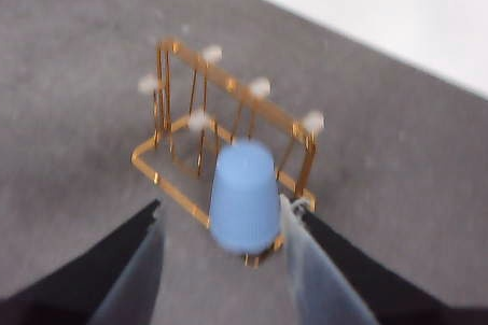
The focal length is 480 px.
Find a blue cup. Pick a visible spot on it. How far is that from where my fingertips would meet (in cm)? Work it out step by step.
Where the fingertips would meet: at (232, 211), depth: about 13.4 cm
Blue cup: at (244, 202), depth: about 46.2 cm
Forward = object depth - fingertip depth = 46.2 - 13.4 = 32.8 cm
Right of the fingertips: about 1.1 cm
Down from the fingertips: about 5.5 cm
Distance = sqrt(forward^2 + right^2 + down^2) = sqrt(32.8^2 + 1.1^2 + 5.5^2) = 33.3 cm
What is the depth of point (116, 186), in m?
0.611
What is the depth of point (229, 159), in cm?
47.4
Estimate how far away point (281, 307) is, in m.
0.525
